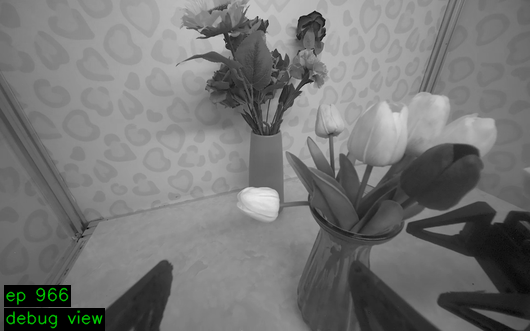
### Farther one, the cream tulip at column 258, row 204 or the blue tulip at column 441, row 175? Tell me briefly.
the cream tulip

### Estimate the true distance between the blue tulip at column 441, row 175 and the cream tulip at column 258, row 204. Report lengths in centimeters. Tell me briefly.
Estimated: 15.9 centimeters.

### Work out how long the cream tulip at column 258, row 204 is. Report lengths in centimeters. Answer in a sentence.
It measures roughly 5.2 centimeters.

